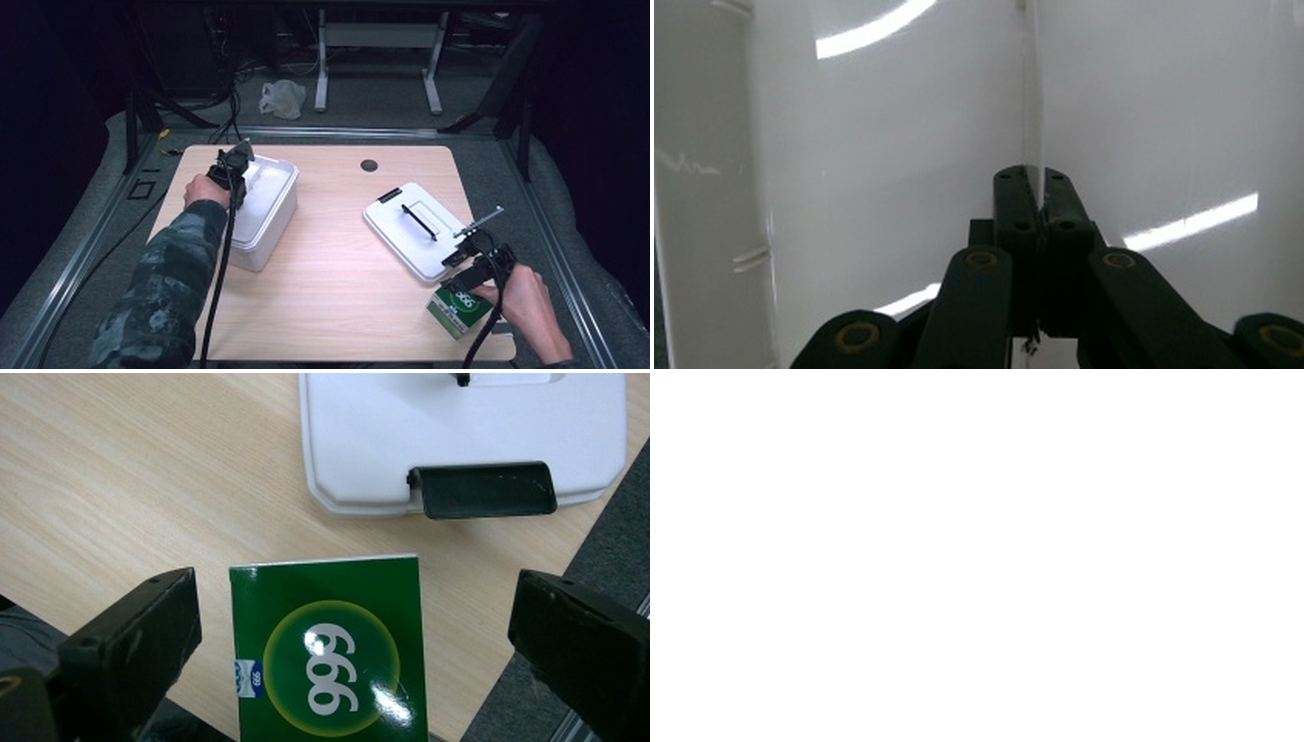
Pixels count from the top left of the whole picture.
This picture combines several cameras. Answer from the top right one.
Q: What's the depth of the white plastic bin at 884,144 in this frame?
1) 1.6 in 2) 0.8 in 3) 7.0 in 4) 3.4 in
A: 3
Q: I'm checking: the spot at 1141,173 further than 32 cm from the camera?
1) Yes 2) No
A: 2
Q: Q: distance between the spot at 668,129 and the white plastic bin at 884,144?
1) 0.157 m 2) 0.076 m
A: 2
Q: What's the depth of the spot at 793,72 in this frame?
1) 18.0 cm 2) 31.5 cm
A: 1
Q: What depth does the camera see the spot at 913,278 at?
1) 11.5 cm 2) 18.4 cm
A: 2
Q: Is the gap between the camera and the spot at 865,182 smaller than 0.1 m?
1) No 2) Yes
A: 1
